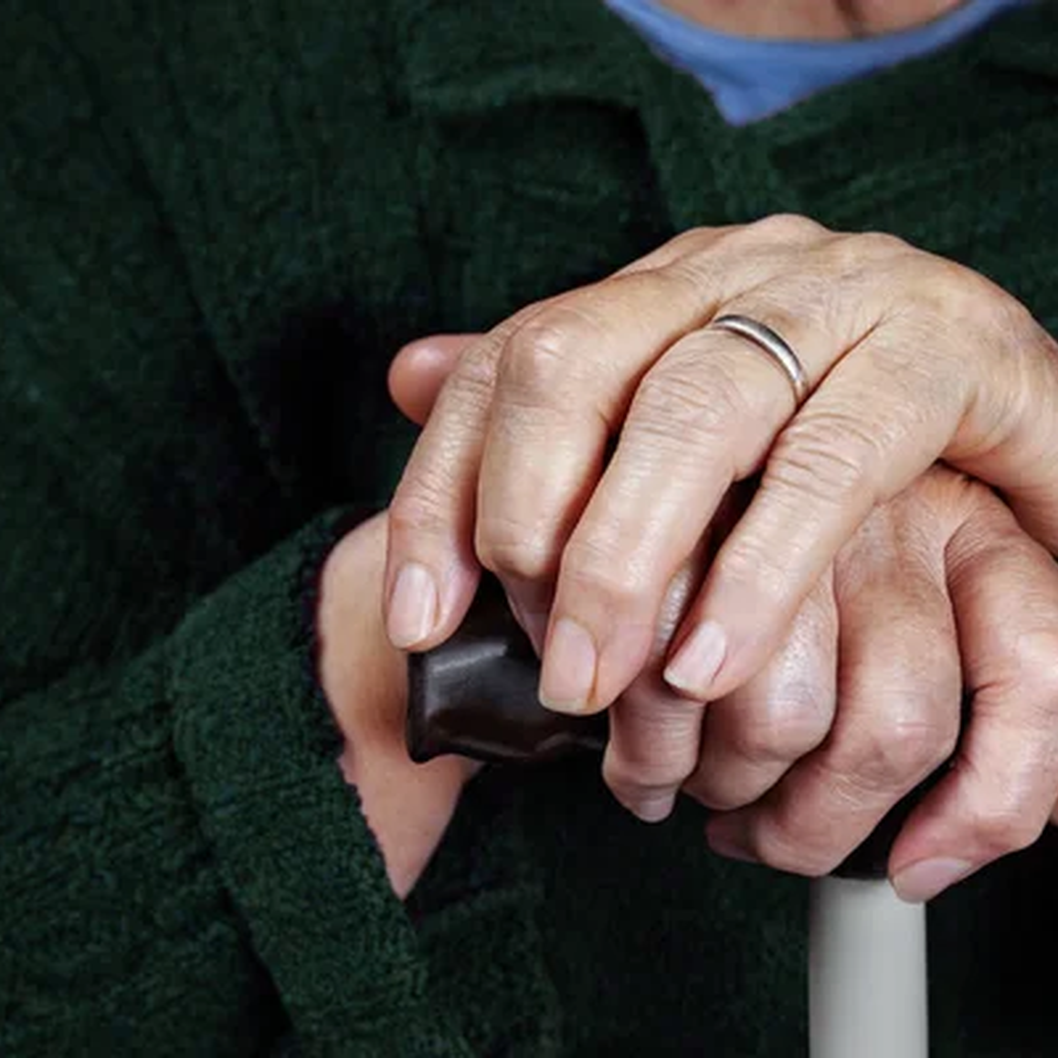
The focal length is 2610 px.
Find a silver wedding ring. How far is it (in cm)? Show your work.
Pixel: (768, 347)
Endpoints: (720, 316), (808, 384)
Size in pixels = √((808 - 720)² + (384 - 316)²) = 111 px
Physical size ≈ 2.0 cm
Depth = focal length · physical size / size in pixels = 2610 · 2.0 / 111 = 47.0 cm
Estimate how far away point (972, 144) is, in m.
0.615
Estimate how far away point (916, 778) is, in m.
0.487
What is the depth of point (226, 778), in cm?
53.0
